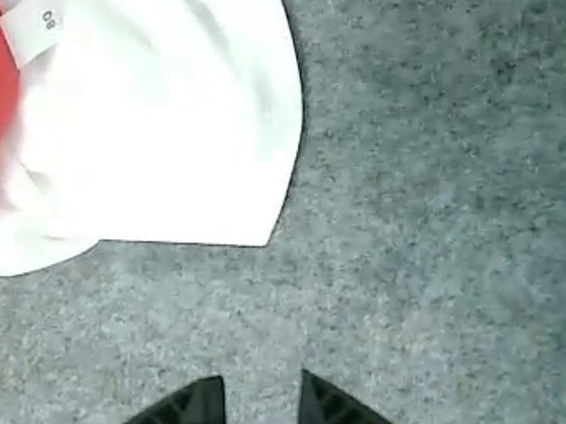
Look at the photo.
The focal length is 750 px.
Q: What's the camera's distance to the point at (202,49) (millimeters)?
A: About 210 mm
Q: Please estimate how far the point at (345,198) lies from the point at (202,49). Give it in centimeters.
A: About 5.9 cm
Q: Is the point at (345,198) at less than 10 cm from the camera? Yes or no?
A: No
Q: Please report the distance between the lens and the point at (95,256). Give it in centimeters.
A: About 23.0 cm
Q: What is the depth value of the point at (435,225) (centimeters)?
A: About 22.2 cm
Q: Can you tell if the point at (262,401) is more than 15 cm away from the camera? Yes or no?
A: Yes
